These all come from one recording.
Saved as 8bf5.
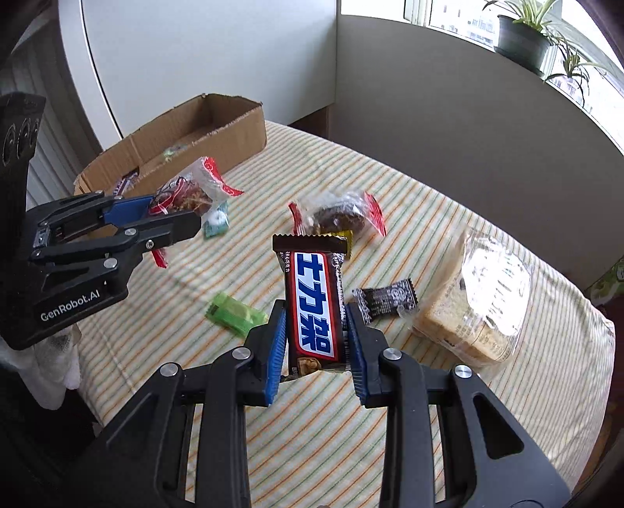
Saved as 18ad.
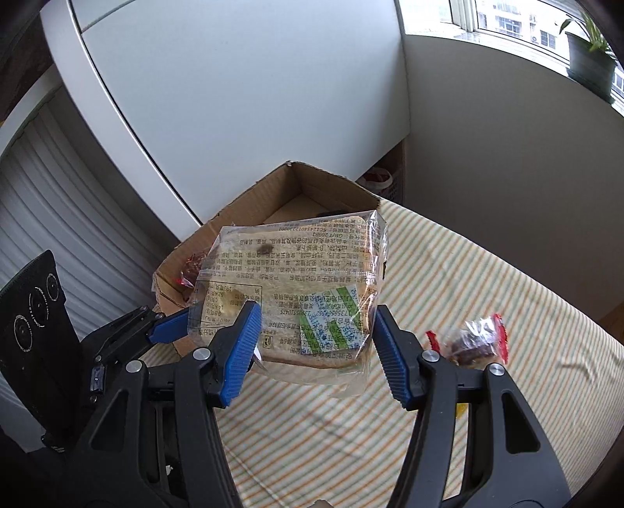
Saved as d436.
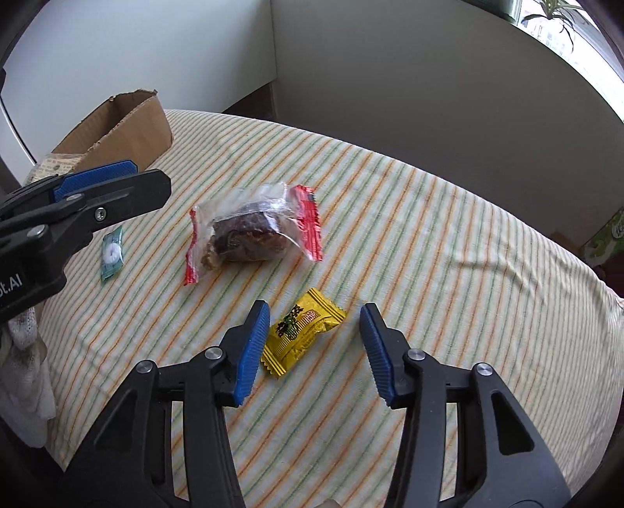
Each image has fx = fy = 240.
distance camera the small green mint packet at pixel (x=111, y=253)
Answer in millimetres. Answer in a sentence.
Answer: In camera coordinates, the small green mint packet at pixel (x=111, y=253) has a depth of 140mm.
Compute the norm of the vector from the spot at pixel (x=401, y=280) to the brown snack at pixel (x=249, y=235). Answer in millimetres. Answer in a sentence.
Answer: Going straight from the spot at pixel (x=401, y=280) to the brown snack at pixel (x=249, y=235) covers 88mm.
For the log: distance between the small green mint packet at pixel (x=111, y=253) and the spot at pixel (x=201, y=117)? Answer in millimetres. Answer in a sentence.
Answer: The estimated distance from the spot at pixel (x=201, y=117) to the small green mint packet at pixel (x=111, y=253) is 178mm.
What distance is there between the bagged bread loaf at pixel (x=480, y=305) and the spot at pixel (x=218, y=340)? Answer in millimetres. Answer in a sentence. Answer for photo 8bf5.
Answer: In the real scene, the bagged bread loaf at pixel (x=480, y=305) and the spot at pixel (x=218, y=340) are separated by 192mm, point to point.
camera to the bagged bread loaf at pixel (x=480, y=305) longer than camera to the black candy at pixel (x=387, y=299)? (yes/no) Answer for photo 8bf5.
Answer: No
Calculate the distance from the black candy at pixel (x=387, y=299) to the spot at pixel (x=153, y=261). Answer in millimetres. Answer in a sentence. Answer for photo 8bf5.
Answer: Going straight from the black candy at pixel (x=387, y=299) to the spot at pixel (x=153, y=261) covers 216mm.
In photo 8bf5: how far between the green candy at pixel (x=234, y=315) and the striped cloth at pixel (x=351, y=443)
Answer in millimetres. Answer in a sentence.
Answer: The 3D distance between the green candy at pixel (x=234, y=315) and the striped cloth at pixel (x=351, y=443) comes to 128mm.
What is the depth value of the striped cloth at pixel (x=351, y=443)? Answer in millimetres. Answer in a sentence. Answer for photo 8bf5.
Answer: As far as I can tell, the striped cloth at pixel (x=351, y=443) is 120mm from the camera.
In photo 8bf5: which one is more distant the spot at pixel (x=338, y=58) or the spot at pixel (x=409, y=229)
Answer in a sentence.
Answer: Of the spot at pixel (x=338, y=58) and the spot at pixel (x=409, y=229), the camera is farther from the spot at pixel (x=338, y=58).
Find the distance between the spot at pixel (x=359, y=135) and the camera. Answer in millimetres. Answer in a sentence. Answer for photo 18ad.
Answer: The spot at pixel (x=359, y=135) appears at a camera distance of 492mm.
